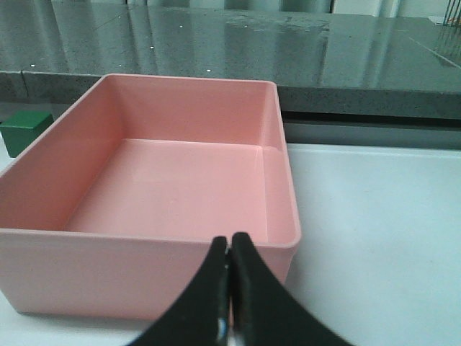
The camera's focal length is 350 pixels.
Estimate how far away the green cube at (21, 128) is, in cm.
47.2
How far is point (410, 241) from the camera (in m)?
0.38
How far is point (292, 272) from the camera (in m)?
0.34
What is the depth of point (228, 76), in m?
0.53
